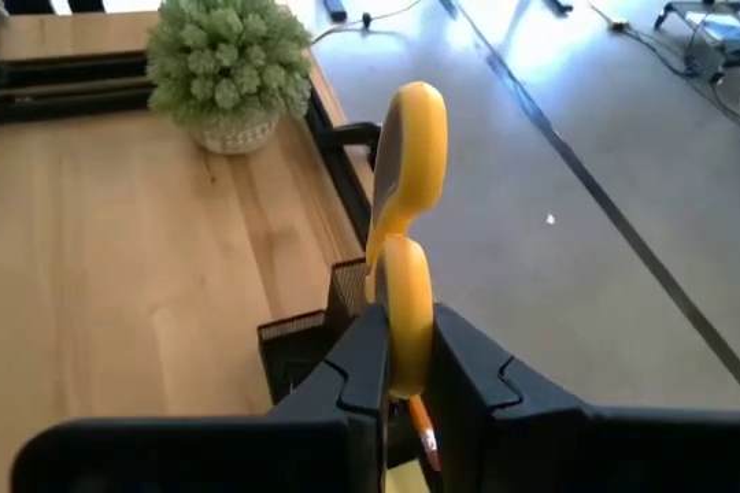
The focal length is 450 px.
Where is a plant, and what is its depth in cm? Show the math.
Position in the image: (228, 62)
Edge pixels: (148, 65), (309, 65)
Span in the image = 309 - 148 = 161 px
Actual span: about 13.5 cm
Distance = focal length * actual span / span in the image = 450 * 13.5 / 161 = 37.7 cm
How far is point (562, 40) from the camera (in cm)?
239.1
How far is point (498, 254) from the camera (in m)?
1.520
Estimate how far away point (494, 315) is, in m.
1.385
